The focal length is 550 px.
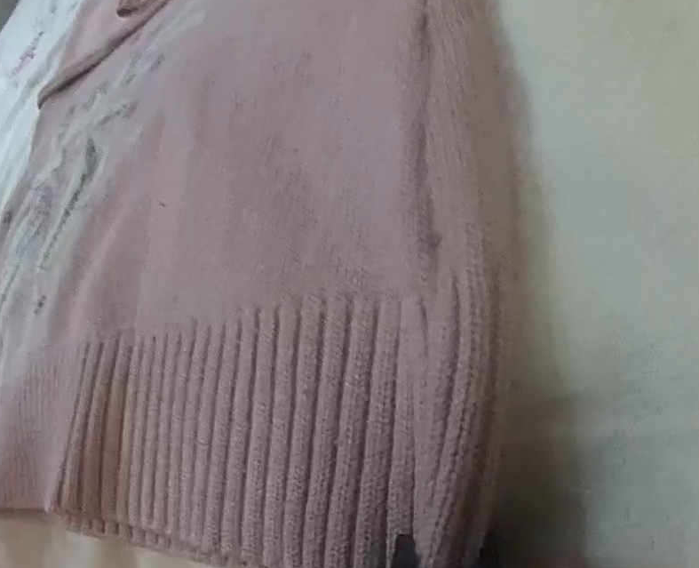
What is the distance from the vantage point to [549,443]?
0.101 metres

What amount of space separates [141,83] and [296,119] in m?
0.164

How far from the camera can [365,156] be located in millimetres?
149

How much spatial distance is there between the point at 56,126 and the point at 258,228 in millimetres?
349

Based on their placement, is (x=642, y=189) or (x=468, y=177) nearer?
(x=642, y=189)

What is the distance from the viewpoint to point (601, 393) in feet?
0.319

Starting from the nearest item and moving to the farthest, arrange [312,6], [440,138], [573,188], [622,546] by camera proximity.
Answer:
[622,546], [573,188], [440,138], [312,6]

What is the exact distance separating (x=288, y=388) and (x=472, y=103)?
0.087 meters

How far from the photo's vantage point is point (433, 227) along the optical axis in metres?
0.126

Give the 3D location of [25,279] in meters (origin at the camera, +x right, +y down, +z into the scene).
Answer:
(-0.212, -0.015, 0.311)

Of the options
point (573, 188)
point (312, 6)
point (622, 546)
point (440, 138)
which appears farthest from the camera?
point (312, 6)

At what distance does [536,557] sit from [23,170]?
0.508 m

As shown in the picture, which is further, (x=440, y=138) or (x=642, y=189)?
(x=440, y=138)

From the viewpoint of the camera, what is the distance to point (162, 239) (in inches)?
8.12

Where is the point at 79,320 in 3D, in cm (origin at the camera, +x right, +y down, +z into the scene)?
(-12.7, 1.1, 23.3)

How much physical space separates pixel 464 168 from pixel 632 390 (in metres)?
0.064

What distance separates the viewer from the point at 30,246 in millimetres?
323

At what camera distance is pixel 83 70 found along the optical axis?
424mm

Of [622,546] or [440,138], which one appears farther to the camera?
[440,138]

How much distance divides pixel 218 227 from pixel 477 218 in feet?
0.320

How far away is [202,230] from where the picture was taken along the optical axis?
0.190m

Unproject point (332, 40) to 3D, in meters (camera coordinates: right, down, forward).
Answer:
(-0.009, -0.086, 0.177)

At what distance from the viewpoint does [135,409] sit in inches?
7.43
